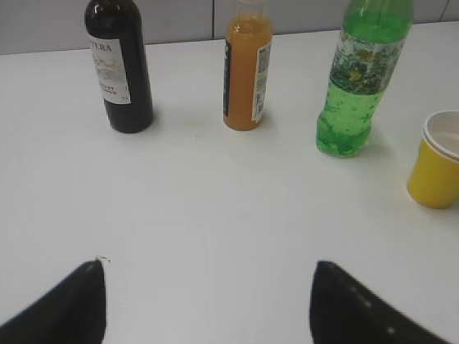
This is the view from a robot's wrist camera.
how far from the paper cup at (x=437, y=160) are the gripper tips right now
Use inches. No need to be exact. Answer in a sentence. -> The distance from the fingertips to the paper cup at (x=437, y=160) is 13 inches.
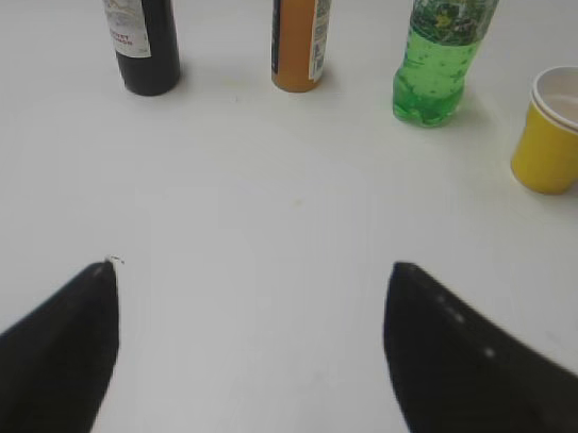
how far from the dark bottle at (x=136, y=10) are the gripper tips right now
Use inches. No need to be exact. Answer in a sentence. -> The distance from the fingertips to the dark bottle at (x=136, y=10) is 15 inches.
